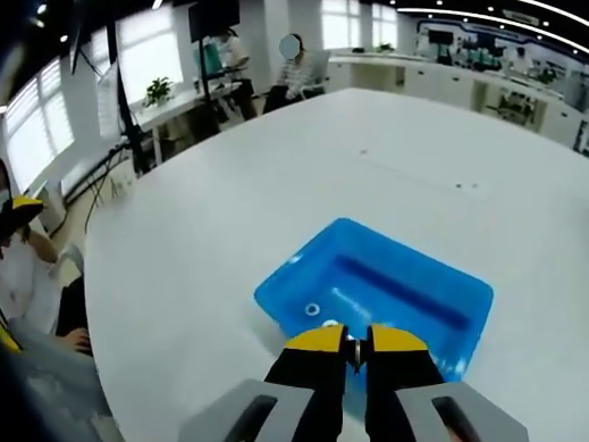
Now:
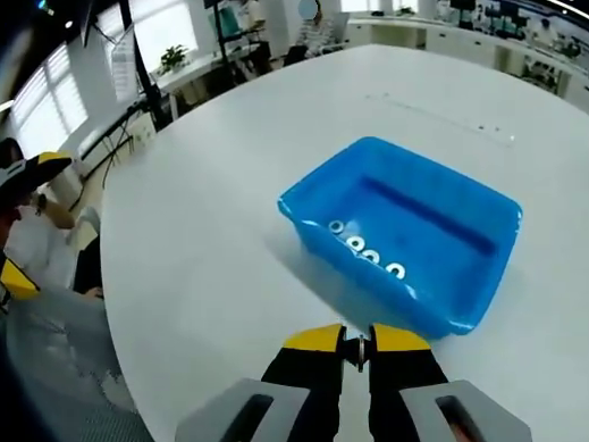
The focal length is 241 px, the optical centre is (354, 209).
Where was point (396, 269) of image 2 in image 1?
hidden
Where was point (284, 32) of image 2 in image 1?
[266, 69]
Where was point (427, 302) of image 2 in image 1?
hidden
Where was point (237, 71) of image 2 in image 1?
[219, 108]
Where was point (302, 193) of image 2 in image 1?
[276, 285]
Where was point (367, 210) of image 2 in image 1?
[342, 291]
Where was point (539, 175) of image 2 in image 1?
[517, 233]
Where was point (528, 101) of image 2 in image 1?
[506, 145]
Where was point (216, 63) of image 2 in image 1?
[199, 100]
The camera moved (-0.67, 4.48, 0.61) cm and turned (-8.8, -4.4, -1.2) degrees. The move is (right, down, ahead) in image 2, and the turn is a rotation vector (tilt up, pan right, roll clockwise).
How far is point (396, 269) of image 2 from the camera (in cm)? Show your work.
In image 1: hidden, so can't triangulate
Depth by eye ~ 19.3 cm
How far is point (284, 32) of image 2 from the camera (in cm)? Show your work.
In image 1: (266, 69)
Lens distortion: too large to triangulate
Depth by eye ~ 340.2 cm
